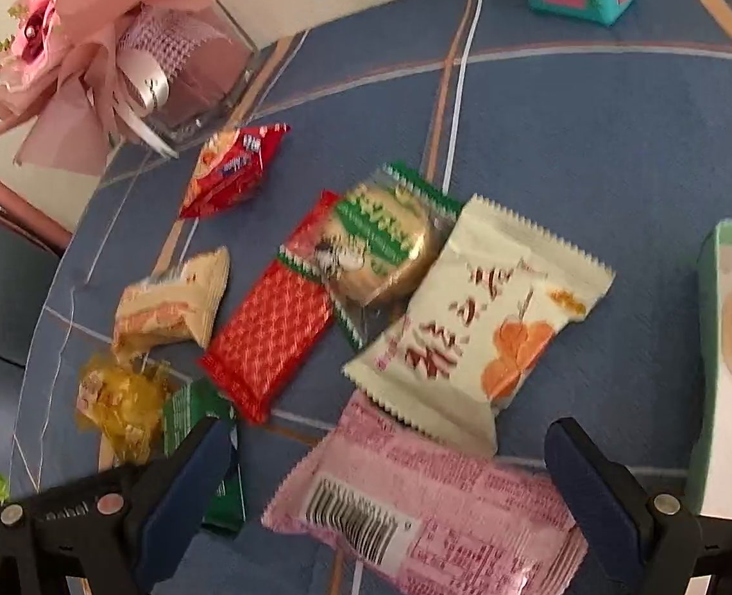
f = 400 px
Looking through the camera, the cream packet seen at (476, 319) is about 13cm away.
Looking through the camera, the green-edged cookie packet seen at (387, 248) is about 16cm away.
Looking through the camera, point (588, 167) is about 15cm away.
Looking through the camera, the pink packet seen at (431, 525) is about 10cm away.
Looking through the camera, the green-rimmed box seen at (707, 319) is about 10cm away.
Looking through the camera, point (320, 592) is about 14cm away.
